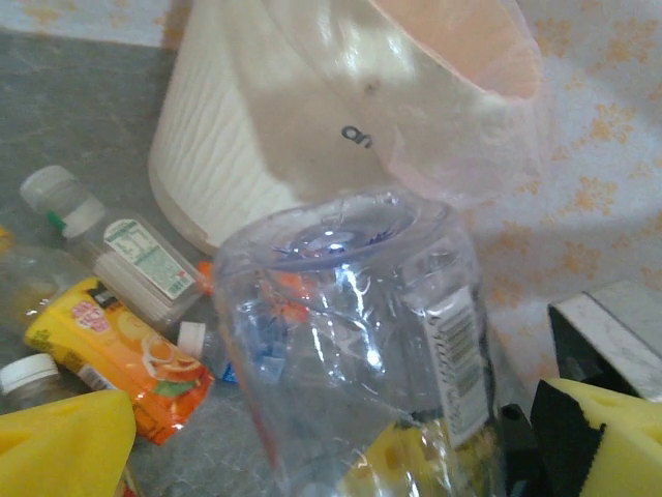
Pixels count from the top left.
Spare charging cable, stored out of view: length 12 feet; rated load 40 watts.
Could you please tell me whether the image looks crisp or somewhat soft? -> The image looks somewhat soft and slightly blurry.
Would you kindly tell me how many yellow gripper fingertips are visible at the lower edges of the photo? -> There are two yellow fingertips visible.
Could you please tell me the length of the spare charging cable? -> 12 feet
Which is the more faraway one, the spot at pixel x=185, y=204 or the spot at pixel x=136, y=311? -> The spot at pixel x=185, y=204
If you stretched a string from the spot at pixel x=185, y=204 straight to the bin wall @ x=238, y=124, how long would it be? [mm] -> 124 mm
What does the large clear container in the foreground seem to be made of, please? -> It seems to be made of transparent plastic.
